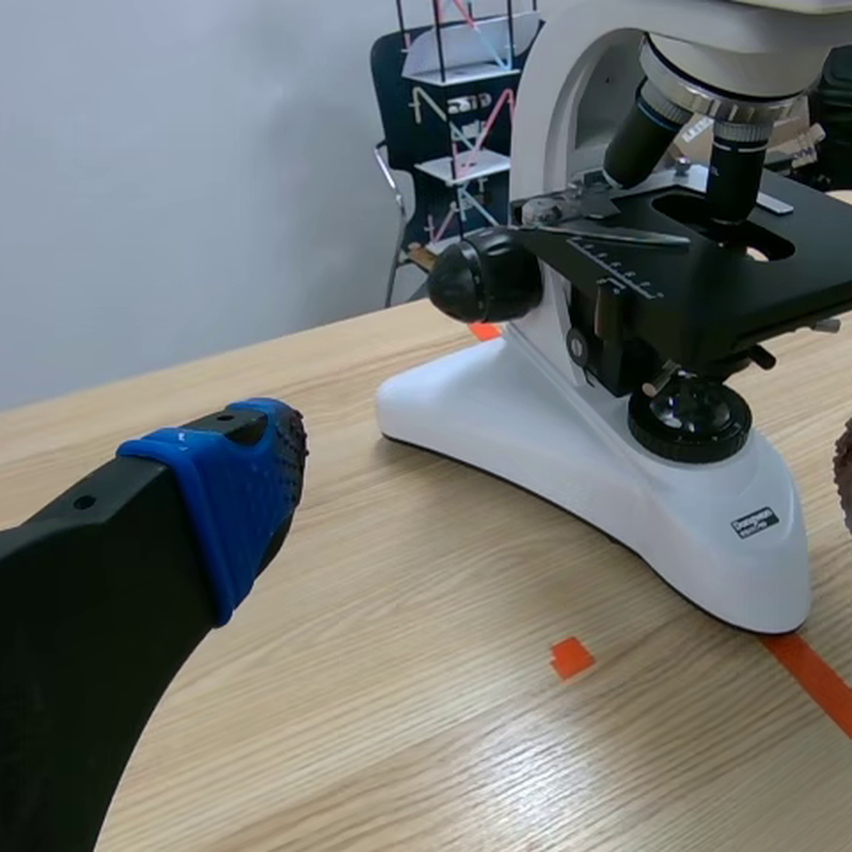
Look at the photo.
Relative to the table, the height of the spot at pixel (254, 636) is 0.0 inches.
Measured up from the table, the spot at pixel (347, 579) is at 0.0 inches.
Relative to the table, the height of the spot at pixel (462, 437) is 1.4 inches.
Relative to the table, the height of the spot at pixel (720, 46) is 10.2 inches.
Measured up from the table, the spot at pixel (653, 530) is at 1.7 inches.
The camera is 12.2 inches above the table.
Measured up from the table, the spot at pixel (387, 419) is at 1.1 inches.
